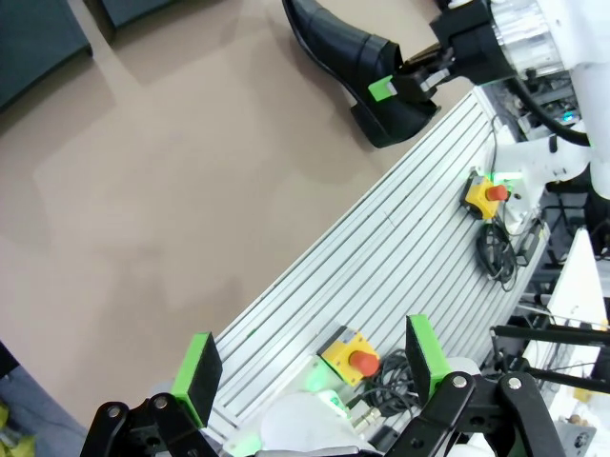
The spot at (195, 40) lies at roughly 39.1cm from the camera.
Of the spot at (275, 43) and the spot at (75, 438), the one farther from the camera is the spot at (75, 438).
The camera is separated from the spot at (477, 206) by 75.9cm.
Judging by eye, the spot at (213, 309) is 39.8cm from the camera.
The camera is separated from the spot at (425, 228) by 72.4cm.
Judging by eye, the spot at (235, 273) is 41.1cm from the camera.
The distance of the spot at (425, 228) from the spot at (235, 273) is about 46.9cm.
The actual distance between the spot at (477, 206) and the spot at (275, 43) is close to 58.8cm.
